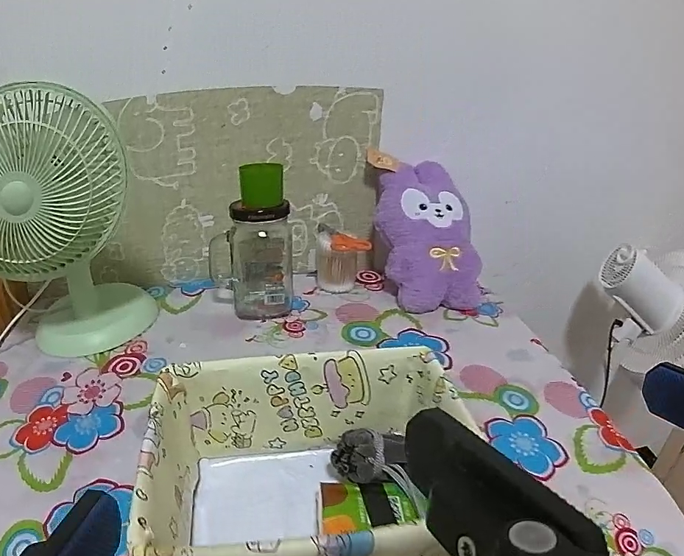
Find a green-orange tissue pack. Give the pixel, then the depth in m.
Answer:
(361, 505), 0.264 m

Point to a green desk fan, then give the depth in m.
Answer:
[35, 218], 0.362 m

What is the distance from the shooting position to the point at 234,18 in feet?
1.753

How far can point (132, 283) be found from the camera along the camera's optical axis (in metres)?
0.647

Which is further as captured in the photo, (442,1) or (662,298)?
(662,298)

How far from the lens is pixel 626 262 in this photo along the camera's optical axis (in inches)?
26.18

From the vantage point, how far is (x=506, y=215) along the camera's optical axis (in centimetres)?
74.1

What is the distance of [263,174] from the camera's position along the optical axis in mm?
505

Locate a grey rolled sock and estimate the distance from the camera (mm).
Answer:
(364, 454), 287 mm

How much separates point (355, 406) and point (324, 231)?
0.365 meters

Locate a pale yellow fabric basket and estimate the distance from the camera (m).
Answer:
(301, 381), 0.313 m

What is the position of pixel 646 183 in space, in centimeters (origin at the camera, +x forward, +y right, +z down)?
(77.7, 62.8, -22.8)

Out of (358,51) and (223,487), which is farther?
(358,51)

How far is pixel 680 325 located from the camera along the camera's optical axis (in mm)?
630

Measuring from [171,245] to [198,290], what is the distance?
8.2 centimetres

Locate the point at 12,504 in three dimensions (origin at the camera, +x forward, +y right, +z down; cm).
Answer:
(26.3, -27.1, 17.3)

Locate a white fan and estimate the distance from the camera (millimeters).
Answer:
[669,308], 647 millimeters

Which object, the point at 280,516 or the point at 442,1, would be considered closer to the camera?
the point at 280,516

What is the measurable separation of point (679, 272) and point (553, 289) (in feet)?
0.878

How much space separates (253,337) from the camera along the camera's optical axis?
0.520 m

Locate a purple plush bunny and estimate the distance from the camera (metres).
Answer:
[434, 240], 0.588 metres

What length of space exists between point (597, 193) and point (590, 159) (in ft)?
0.230

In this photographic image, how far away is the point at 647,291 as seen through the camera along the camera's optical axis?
0.646 m
